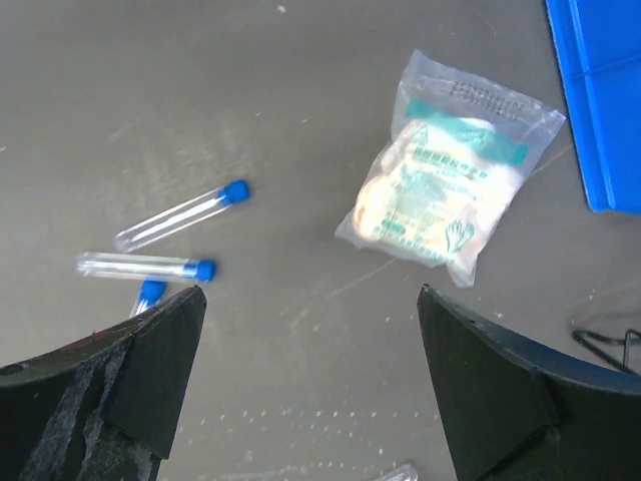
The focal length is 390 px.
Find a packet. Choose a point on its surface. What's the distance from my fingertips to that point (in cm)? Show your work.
Where the fingertips would meet: pixel (310, 297), depth ≈ 14.9 cm
Packet: pixel (451, 205), depth ≈ 23.2 cm
Ahead = object depth - fingertip depth = 23.2 - 14.9 = 8.3 cm
Right of the fingertips ≈ 8.1 cm
Down from the fingertips ≈ -4.3 cm
Straight-line distance = sqrt(ahead^2 + right^2 + down^2) = sqrt(8.3^2 + 8.1^2 + (-4.3)^2) = 12.4 cm
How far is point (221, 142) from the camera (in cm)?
23.6
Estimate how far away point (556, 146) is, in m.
0.246
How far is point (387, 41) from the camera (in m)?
0.229
